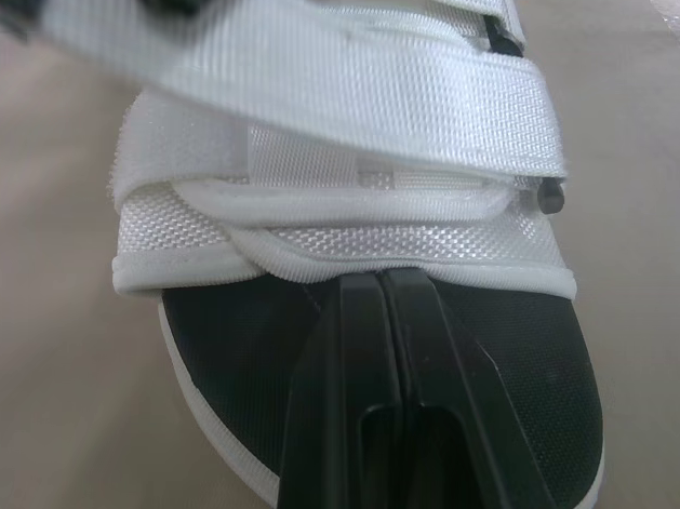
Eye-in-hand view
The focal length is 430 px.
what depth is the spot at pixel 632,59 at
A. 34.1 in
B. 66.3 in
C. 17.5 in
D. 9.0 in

D.

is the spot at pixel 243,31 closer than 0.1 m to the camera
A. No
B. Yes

B.

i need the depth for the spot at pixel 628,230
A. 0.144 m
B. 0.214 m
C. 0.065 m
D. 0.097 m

A.

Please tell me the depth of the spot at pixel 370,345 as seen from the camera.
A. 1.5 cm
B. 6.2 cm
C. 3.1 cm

B.

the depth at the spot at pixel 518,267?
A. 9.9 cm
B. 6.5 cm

A.

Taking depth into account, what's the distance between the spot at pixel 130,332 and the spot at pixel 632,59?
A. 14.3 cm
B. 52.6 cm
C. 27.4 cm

C.

